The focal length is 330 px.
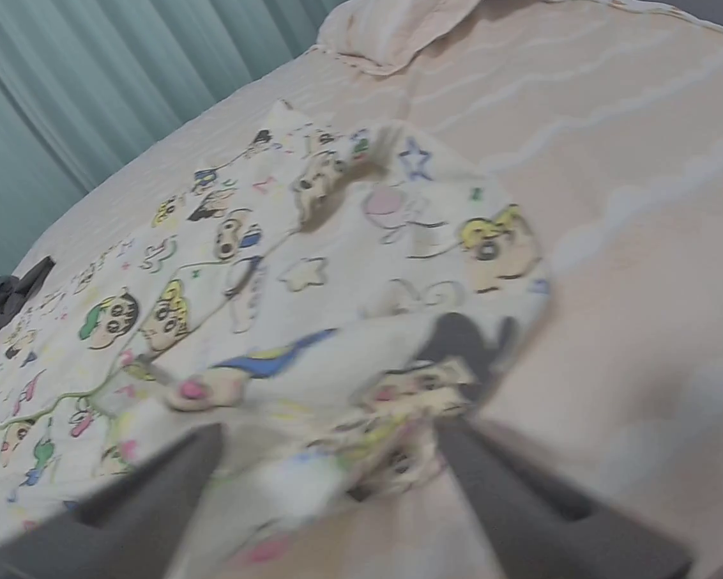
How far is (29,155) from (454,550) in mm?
2121

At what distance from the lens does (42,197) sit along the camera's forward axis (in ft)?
4.08

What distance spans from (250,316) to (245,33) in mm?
1536

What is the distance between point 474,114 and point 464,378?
8.58 inches

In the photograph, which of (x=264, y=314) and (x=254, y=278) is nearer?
(x=264, y=314)

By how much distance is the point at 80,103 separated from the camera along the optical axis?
1.06 metres

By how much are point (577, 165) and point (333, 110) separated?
0.28 metres

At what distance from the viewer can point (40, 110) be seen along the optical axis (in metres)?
1.00

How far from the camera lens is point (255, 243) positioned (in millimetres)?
197

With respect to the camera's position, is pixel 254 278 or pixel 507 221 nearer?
pixel 507 221

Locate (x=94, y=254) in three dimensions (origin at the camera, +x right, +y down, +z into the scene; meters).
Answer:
(-0.395, -0.045, 0.396)

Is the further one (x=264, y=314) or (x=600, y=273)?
(x=264, y=314)

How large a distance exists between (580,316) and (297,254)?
0.431 ft

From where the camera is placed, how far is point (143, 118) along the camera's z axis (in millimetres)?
1212

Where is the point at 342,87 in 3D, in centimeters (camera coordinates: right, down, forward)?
(-2.1, -27.1, 39.7)

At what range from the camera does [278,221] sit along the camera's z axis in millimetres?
193

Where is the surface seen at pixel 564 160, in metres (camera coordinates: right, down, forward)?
(0.113, -0.068, 0.159)

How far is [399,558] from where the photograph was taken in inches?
2.88

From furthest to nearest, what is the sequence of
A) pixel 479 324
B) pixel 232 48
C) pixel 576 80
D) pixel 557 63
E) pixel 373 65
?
pixel 232 48, pixel 373 65, pixel 557 63, pixel 576 80, pixel 479 324

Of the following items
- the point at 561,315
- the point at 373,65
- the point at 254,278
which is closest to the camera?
the point at 561,315

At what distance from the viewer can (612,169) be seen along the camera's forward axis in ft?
0.46

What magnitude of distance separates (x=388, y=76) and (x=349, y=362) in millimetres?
394

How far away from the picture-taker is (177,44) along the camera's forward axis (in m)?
1.06
